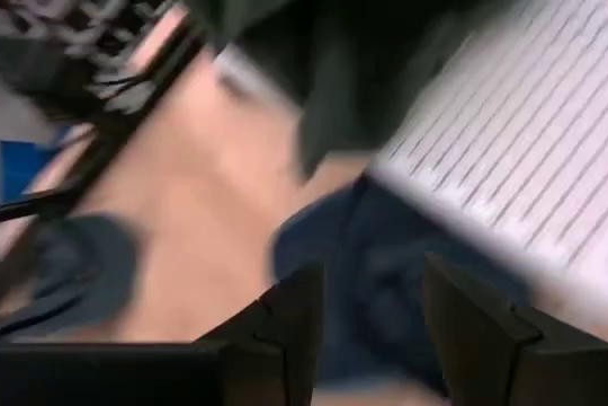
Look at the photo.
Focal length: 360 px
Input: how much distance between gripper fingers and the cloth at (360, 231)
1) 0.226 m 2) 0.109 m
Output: 1
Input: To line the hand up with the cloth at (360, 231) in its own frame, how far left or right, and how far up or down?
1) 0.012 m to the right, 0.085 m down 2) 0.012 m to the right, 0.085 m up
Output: 1
